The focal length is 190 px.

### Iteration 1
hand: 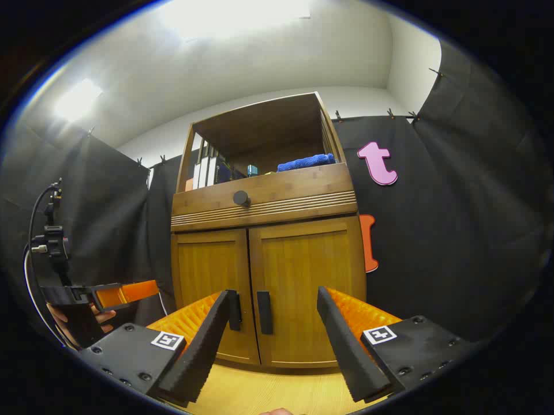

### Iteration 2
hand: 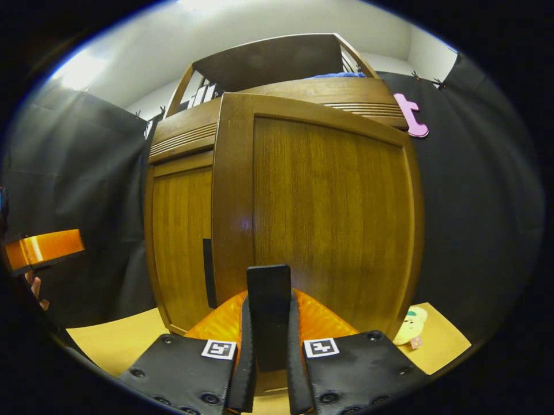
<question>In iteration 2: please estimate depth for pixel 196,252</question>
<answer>0.350 metres</answer>
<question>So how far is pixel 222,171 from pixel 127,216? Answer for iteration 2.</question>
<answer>1.082 metres</answer>
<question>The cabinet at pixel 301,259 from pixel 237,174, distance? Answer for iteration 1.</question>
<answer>0.648 metres</answer>
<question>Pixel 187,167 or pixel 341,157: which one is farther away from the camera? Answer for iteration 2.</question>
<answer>pixel 187,167</answer>
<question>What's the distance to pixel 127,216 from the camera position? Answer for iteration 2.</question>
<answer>0.842 metres</answer>
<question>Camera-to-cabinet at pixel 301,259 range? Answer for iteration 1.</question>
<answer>0.454 metres</answer>
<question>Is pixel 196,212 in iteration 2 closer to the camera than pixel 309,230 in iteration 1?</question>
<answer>yes</answer>
